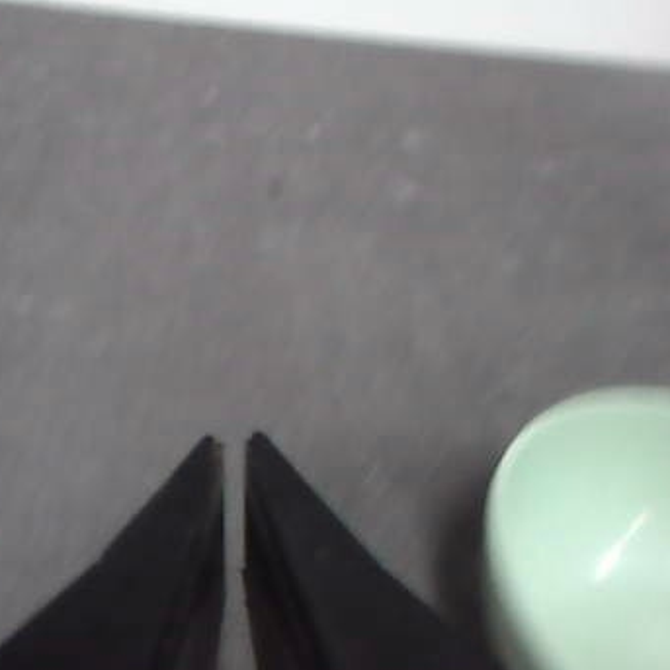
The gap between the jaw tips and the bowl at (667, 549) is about 216 mm.
